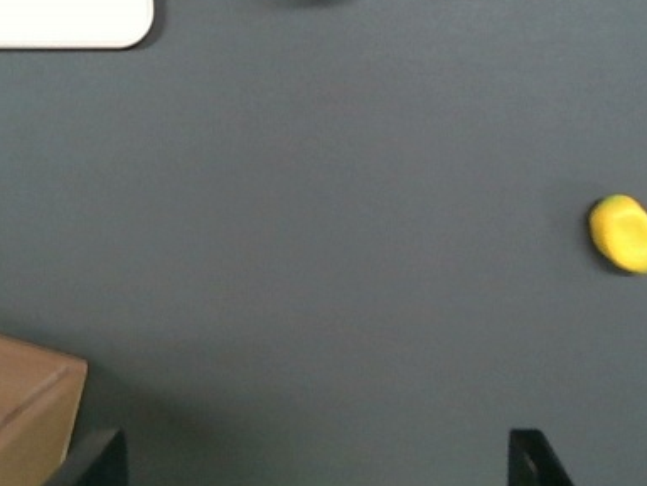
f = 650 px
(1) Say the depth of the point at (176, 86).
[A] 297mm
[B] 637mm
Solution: [B] 637mm
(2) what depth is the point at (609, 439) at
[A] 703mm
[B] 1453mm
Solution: [A] 703mm
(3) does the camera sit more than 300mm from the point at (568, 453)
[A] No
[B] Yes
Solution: [B] Yes
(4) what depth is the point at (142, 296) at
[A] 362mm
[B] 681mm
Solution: [B] 681mm
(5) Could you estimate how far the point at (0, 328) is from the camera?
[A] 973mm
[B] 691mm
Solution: [B] 691mm
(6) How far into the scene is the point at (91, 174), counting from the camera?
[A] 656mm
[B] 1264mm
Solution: [A] 656mm
